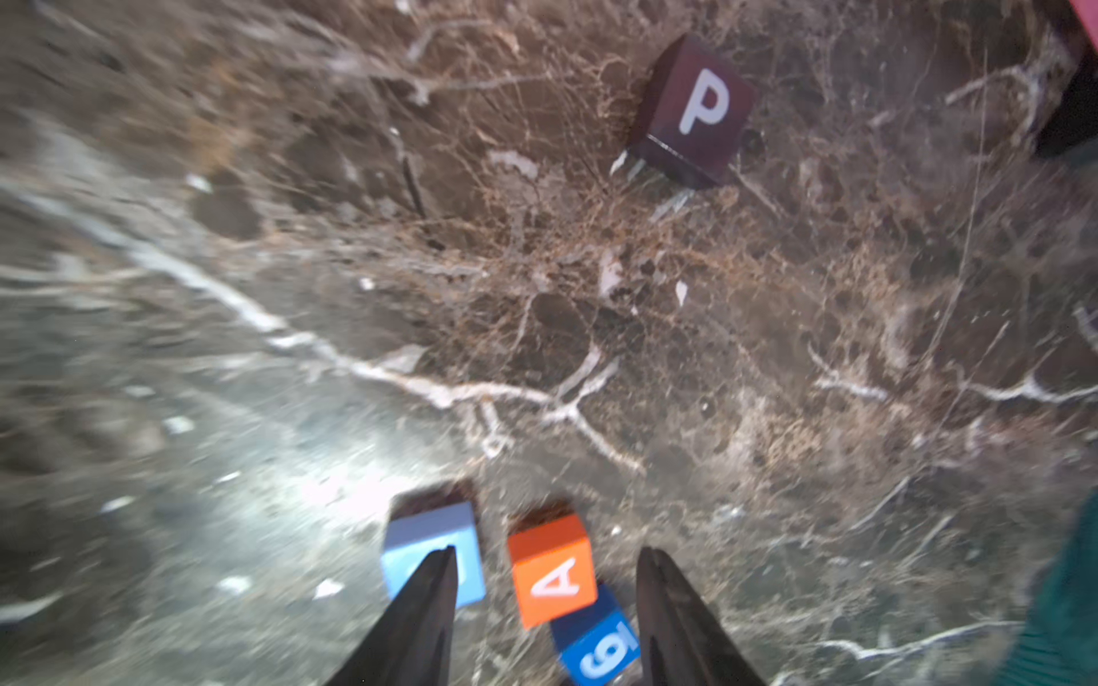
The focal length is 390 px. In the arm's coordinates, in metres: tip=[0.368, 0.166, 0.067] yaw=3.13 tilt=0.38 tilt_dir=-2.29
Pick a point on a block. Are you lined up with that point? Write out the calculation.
Block: at (551, 551)
Going straight down, the gripper lands at: (511, 468)
Offset right in the picture ≈ 0.012 m
Offset up in the picture ≈ -0.026 m
Picture right, in the arm's axes = (cos(yaw), sin(yaw)) = (cos(3.13), sin(3.13)) = (-1.000, 0.012)
Picture up, in the arm's axes = (-sin(yaw), cos(yaw)) = (-0.012, -1.000)
Move = offset right × picture right + offset up × picture up = 0.012 × (-1.000, 0.012) + (-0.026) × (-0.012, -1.000) = (-0.012, 0.026) m
Goal = tip + move = (0.368, 0.166) + (-0.012, 0.026) = (0.356, 0.192) m
Length of the move = √((-0.012)² + 0.026²) = 0.029 m
Lined up (within 0.02 m)? 0.029 ≥ 0.02, so no
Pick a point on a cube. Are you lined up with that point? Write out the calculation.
Cube: at (596, 641)
Going straight down, the gripper lands at: (511, 468)
Offset right in the picture ≈ 0.033 m
Offset up in the picture ≈ -0.069 m
Picture right, in the arm's axes = (cos(yaw), sin(yaw)) = (cos(3.13), sin(3.13)) = (-1.000, 0.012)
Picture up, in the arm's axes = (-sin(yaw), cos(yaw)) = (-0.012, -1.000)
Move = offset right × picture right + offset up × picture up = 0.033 × (-1.000, 0.012) + (-0.069) × (-0.012, -1.000) = (-0.032, 0.069) m
Goal = tip + move = (0.368, 0.166) + (-0.032, 0.069) = (0.336, 0.235) m
Length of the move = √((-0.032)² + 0.069²) = 0.076 m
Lined up (within 0.02 m)? 0.076 ≥ 0.02, so no
